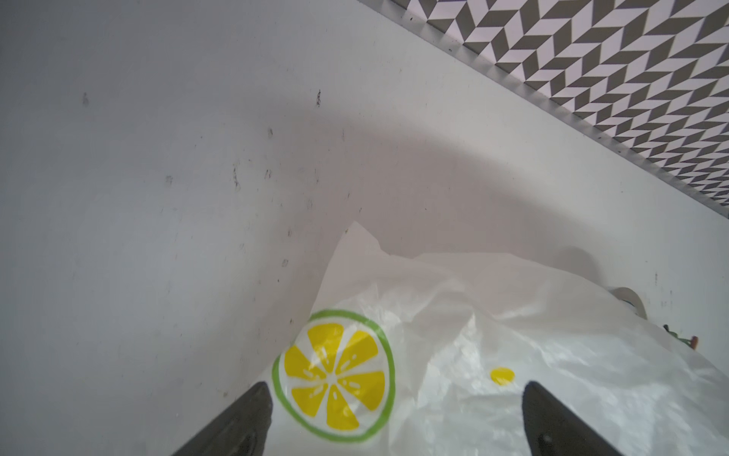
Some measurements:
Q: distance camera point column 307, row 103
Answer in a sentence.
A: The camera sees point column 307, row 103 at a depth of 0.227 m.
Q: What's the camera depth reading for point column 565, row 187? Answer in a sentence.
A: In camera coordinates, point column 565, row 187 has a depth of 0.369 m.
Q: Point column 220, row 109 — depth? Answer in a sentence.
A: Relative to the camera, point column 220, row 109 sits at a depth of 0.201 m.
Q: Does point column 523, row 37 fall at a range of less than 0.13 m from the camera?
A: nope
Q: Estimate the distance from the camera to point column 516, row 15. Answer in a sentence.
A: The camera sees point column 516, row 15 at a depth of 0.265 m.
Q: Give the depth of point column 202, row 432 relative to the camera. Answer in a sentence.
A: The picture puts point column 202, row 432 at a depth of 0.067 m.
Q: Give the 3D distance separating point column 220, row 109 and point column 643, row 224. Answer in a sentence.
A: The distance of point column 220, row 109 from point column 643, row 224 is about 0.638 m.
